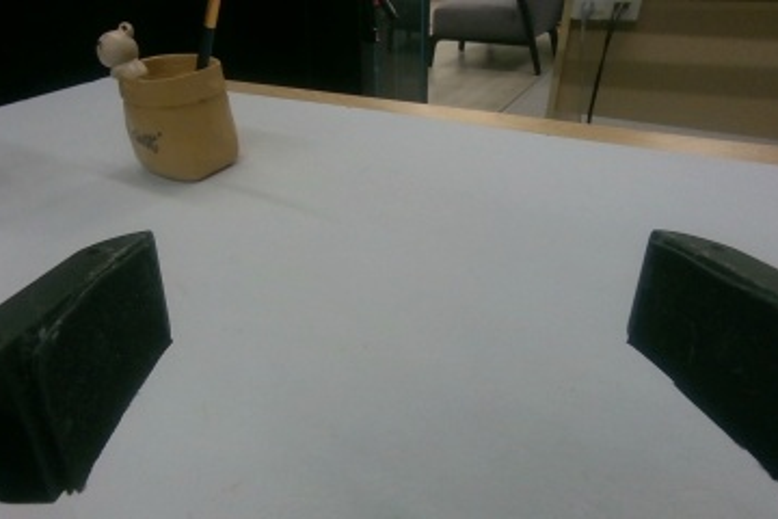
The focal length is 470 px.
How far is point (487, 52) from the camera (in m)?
3.77
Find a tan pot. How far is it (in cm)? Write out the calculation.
Location: (176, 100)
Edges: (129, 129), (228, 106)
Apparent size = sqrt((228 - 129)^2 + (129 - 106)^2) = 102 px
Physical size: about 7.4 cm
Distance = focal length * physical size / apparent size = 470 * 7.4 / 102 = 34.1 cm
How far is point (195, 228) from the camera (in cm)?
30.2
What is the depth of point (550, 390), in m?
0.18
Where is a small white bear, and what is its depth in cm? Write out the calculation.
Location: (117, 48)
Edges: (101, 59), (138, 47)
Apparent size = sqrt((138 - 101)^2 + (59 - 47)^2) = 39 px
Physical size: about 2.6 cm
Distance = focal length * physical size / apparent size = 470 * 2.6 / 39 = 31.3 cm
